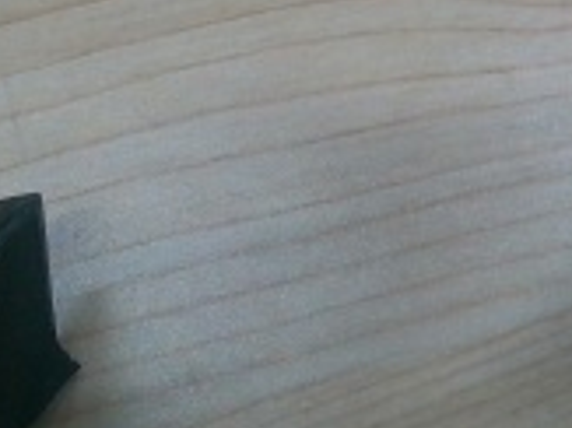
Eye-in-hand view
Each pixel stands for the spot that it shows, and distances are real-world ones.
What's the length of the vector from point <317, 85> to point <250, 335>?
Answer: ~4.1 centimeters
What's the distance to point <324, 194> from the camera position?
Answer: ~11.1 centimeters
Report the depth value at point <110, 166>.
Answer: ~11.4 centimeters
